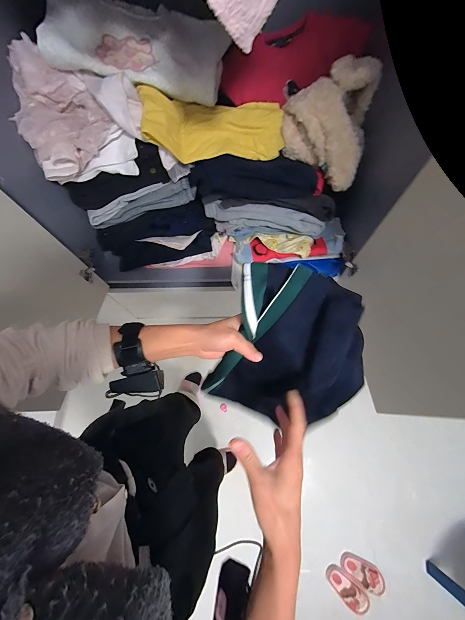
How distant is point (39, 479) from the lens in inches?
8.43

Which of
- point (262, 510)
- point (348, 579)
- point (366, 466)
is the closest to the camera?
point (262, 510)

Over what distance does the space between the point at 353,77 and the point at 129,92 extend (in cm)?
47.1

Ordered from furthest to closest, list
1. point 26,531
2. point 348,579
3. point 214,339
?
point 348,579
point 214,339
point 26,531

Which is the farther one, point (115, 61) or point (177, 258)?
point (177, 258)

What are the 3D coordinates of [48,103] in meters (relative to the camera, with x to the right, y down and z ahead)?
(-0.394, -0.443, 0.525)

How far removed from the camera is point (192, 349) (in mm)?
350

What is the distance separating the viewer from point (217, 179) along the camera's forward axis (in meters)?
0.586

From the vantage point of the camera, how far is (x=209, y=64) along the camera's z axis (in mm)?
549

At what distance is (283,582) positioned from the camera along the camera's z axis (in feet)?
0.780

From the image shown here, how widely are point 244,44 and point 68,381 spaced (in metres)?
0.502

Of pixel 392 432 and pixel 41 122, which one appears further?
pixel 392 432

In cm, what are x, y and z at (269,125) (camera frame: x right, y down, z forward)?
(8.7, -43.6, 58.0)

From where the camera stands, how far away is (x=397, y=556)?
1.045 metres

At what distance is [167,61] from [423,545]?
6.042 feet

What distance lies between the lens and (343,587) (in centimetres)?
93.2

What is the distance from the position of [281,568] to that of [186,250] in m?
0.722

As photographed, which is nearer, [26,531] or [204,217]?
[26,531]

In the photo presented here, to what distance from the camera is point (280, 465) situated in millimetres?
279

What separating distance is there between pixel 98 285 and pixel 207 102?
0.585 meters

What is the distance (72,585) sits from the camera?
7.21 inches

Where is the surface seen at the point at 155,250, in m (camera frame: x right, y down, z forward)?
(-0.245, -0.188, 0.777)

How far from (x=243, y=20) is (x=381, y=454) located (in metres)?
1.809
